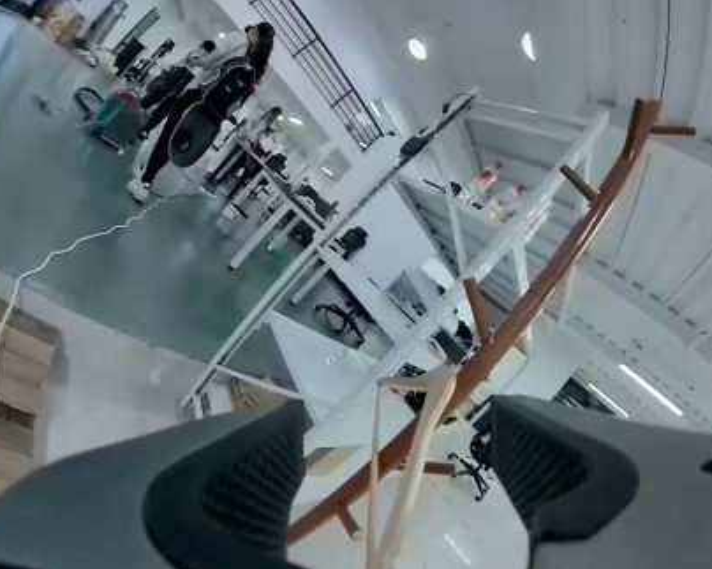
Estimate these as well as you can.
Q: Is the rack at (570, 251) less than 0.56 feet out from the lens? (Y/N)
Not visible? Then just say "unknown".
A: N
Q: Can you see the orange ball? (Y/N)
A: N
